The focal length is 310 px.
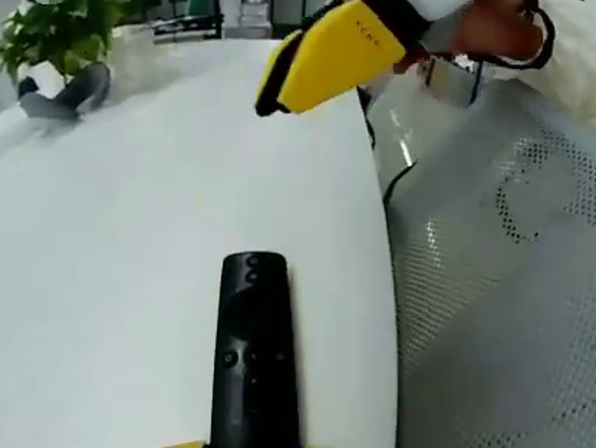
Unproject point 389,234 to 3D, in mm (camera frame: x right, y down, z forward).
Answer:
(73, 6, 234)

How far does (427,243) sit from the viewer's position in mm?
195

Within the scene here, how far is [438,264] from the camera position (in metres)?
0.179

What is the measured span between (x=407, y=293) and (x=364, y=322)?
0.140 ft

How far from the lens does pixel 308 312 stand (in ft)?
0.540

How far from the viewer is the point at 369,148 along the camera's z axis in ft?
1.110

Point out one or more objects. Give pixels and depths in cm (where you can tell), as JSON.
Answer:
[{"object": "black remote control", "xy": [253, 371], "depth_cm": 10.9}, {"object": "potted plant", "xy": [65, 33]}]

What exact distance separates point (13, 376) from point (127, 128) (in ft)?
1.089

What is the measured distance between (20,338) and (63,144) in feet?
1.020

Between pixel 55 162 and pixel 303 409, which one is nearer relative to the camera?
pixel 303 409

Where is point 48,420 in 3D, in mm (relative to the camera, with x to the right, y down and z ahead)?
(-128, 93, 90)

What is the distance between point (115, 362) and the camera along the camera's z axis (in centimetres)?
12.5

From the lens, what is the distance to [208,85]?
0.498 meters

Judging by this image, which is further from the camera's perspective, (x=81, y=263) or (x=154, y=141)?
(x=154, y=141)

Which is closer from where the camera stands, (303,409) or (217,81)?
(303,409)

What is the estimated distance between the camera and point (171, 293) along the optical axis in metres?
0.163

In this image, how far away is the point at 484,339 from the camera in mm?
126

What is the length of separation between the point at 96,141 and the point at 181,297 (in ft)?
0.948
